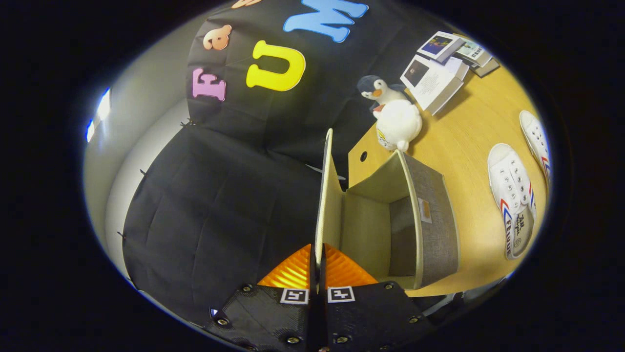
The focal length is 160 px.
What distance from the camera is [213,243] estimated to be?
1.949 ft

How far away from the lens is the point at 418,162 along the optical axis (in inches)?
9.83

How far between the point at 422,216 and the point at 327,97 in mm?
757

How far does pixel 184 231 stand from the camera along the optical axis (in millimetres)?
544

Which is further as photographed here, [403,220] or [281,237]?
[281,237]

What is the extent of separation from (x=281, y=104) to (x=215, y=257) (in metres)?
0.96

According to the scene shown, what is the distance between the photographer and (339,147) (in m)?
0.97

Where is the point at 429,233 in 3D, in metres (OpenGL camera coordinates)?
(0.149, -0.079, -0.164)

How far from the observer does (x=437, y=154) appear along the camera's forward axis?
12.73 inches

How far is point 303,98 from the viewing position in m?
0.72

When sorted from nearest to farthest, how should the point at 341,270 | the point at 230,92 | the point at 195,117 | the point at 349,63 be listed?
1. the point at 341,270
2. the point at 349,63
3. the point at 230,92
4. the point at 195,117

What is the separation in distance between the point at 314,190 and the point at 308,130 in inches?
16.78

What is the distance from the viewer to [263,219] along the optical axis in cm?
78.8

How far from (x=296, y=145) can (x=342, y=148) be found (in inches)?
11.76

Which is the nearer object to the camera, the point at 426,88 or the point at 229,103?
the point at 426,88

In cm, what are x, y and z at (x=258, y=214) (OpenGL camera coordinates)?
(-30.8, -19.7, -79.0)

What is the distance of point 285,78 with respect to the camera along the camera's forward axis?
62.1 centimetres
